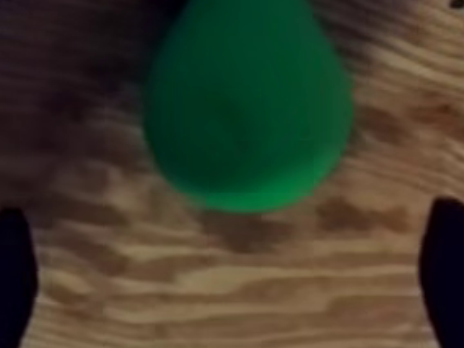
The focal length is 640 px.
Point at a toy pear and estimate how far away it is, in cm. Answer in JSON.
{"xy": [245, 93], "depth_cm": 17.2}
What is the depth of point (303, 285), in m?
0.255
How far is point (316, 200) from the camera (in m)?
0.247
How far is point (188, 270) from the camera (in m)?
0.244
